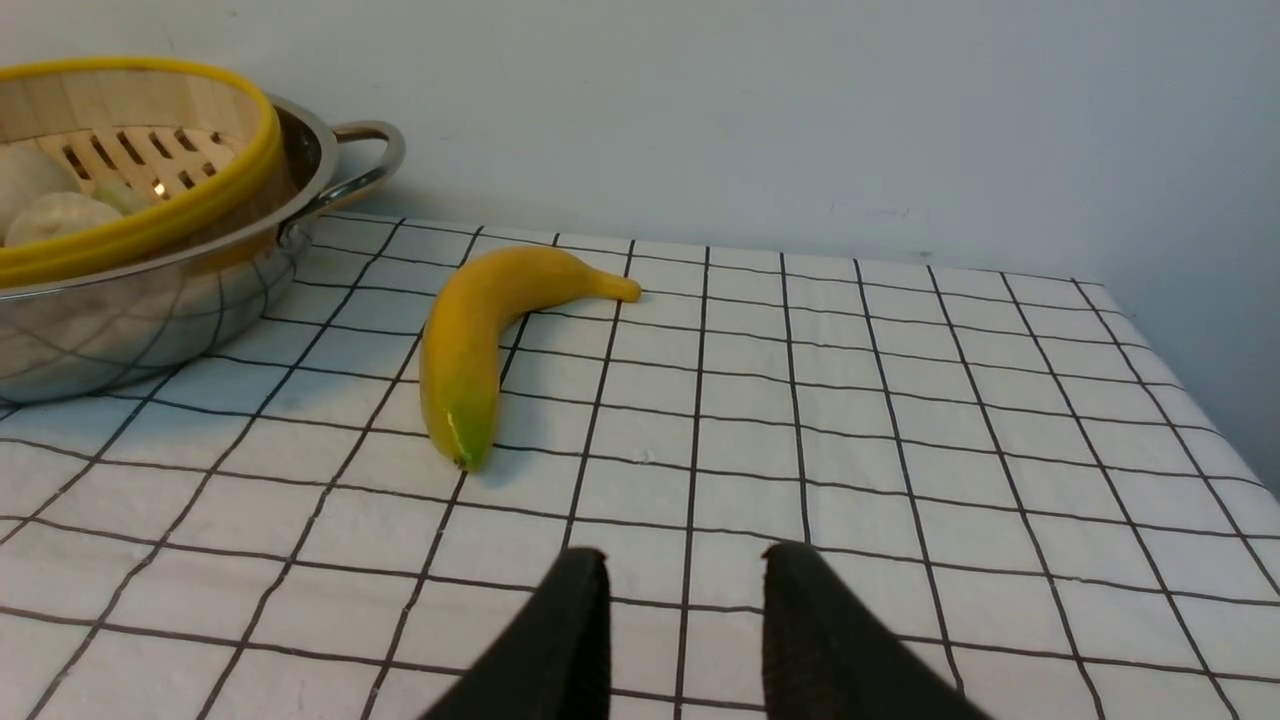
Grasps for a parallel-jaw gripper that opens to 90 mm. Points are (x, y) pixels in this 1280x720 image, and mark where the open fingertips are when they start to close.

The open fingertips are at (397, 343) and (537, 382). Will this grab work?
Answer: Yes

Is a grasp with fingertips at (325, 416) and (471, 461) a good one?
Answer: No

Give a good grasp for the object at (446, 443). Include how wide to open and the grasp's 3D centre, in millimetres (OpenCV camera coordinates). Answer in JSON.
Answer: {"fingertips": [[422, 319], [528, 350]], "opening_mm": 60, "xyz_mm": [-93, -21, 456]}

